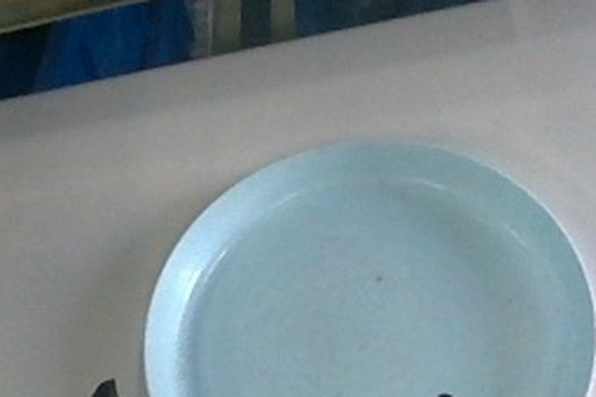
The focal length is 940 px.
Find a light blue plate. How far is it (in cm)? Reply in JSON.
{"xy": [363, 281], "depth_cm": 41.0}
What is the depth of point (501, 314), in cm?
38.2
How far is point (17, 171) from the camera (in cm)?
51.4
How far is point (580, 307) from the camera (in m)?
0.36
